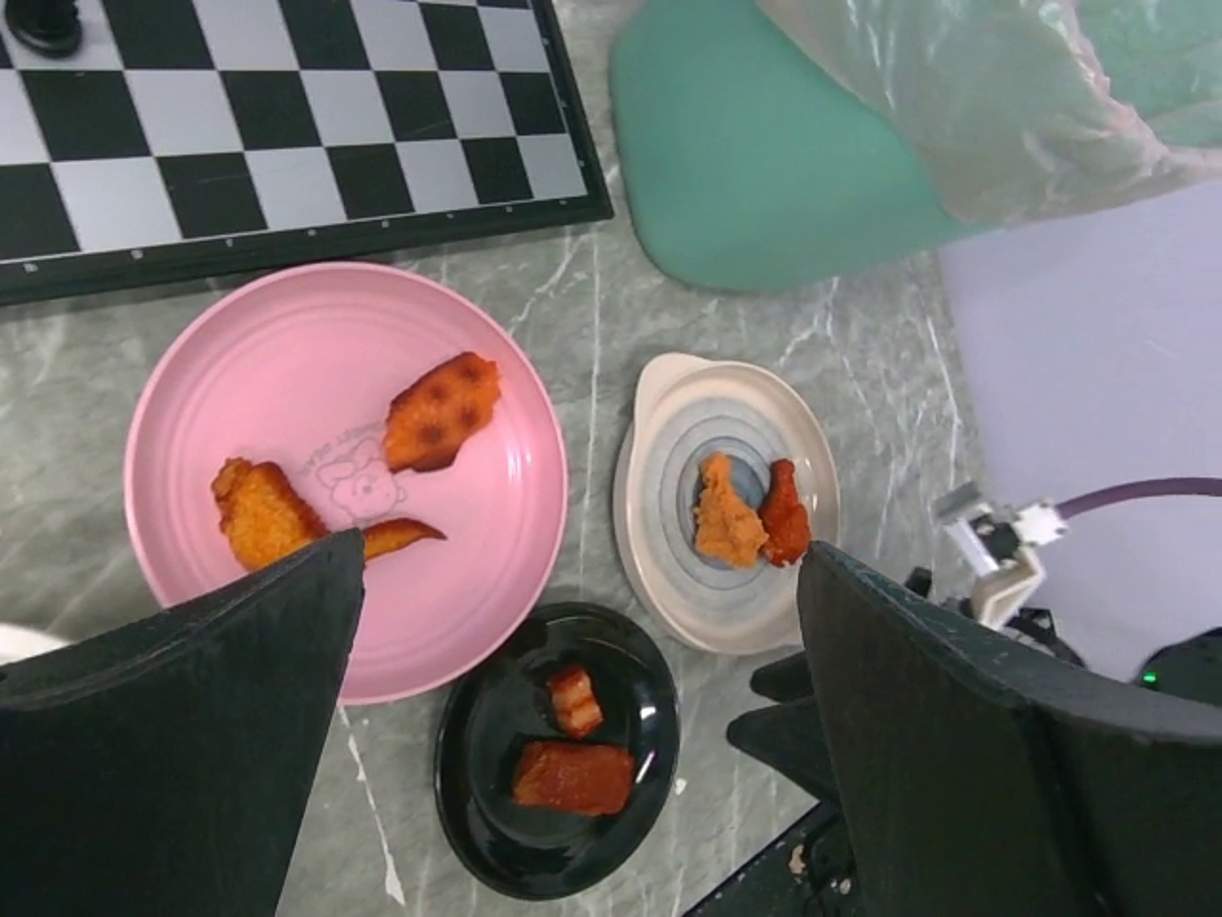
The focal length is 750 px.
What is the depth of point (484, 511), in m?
0.391
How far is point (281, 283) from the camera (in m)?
0.325
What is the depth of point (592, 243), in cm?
45.4
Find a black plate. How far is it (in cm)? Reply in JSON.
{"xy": [537, 854], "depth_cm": 38.0}
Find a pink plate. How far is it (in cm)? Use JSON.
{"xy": [287, 373], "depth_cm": 34.0}
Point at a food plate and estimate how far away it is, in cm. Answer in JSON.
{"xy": [697, 409], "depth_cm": 47.7}
